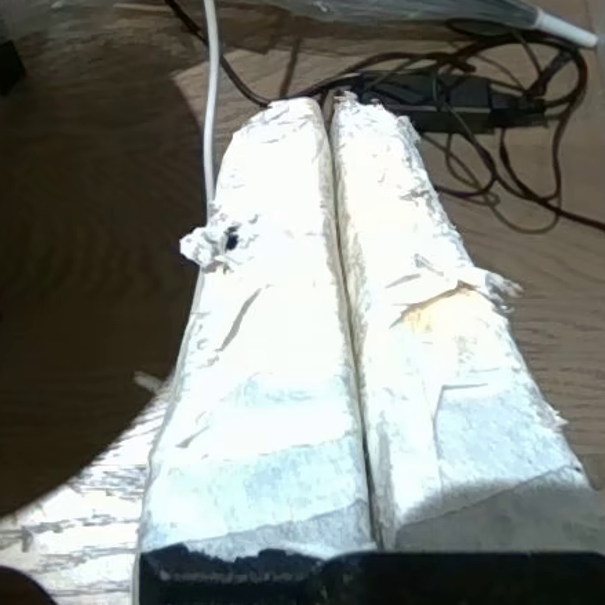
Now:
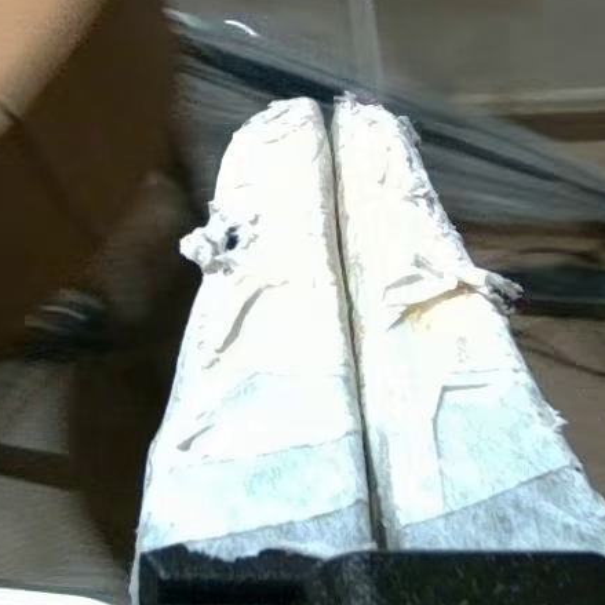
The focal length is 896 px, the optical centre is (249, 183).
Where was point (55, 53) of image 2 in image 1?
out of view
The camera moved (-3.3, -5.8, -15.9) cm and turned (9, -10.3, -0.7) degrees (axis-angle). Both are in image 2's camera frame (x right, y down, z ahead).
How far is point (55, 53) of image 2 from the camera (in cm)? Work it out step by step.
Same point in image 1: out of view, so can't triangulate
Depth by eye ~ 38.4 cm
